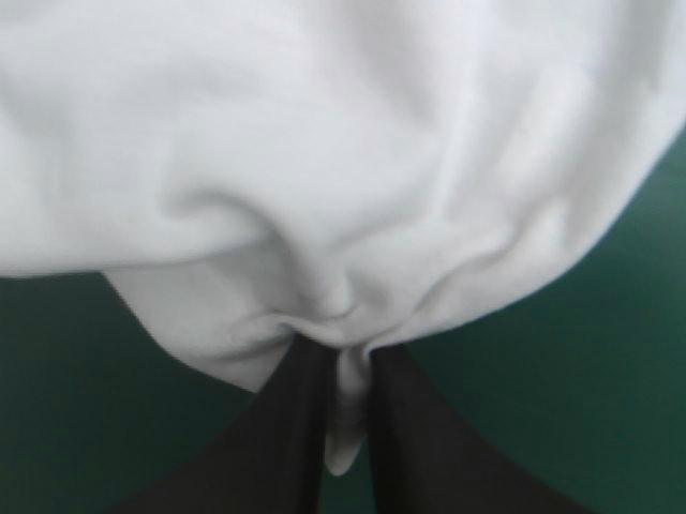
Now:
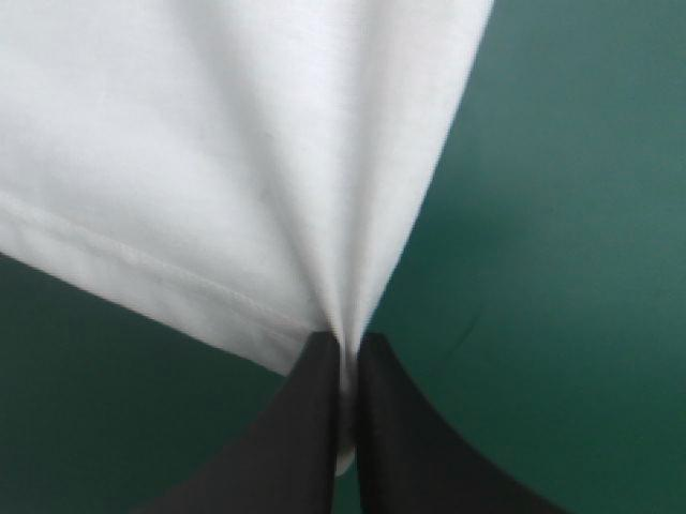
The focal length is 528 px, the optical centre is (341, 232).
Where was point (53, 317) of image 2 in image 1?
[83, 343]
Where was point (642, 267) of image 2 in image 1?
out of view
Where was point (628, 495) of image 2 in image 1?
out of view
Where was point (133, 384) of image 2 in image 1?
[206, 435]
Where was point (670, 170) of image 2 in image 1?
out of view
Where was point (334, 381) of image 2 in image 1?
on the gripper
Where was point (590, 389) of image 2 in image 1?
out of view
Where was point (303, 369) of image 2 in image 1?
on the gripper
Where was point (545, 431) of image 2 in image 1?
out of view
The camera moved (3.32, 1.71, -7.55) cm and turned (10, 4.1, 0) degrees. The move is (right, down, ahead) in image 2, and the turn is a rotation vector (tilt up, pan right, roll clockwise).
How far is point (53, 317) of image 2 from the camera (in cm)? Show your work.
Same point in image 1: (83, 343)
Lens distortion: small
With the camera's turn undone = (83, 343) rotated by (-10, -4.1, 0) degrees = (18, 451)
Parallax in y = 451 − 317 = 134 px
Pixels from centre = 451 − 232 = 219 px
Depth = (focal length × move down − pixels from centre × move ahead) ÷ parallax = (528 × 1.71 − 219 × (-7.55)) ÷ 134 = (902.88 − (-1653.45)) ÷ 134 = 2556.33 ÷ 134 = 19.1 cm
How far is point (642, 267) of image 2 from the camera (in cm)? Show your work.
Same point in image 1: out of view, so can't triangulate
Depth by eye ≈ 17.2 cm
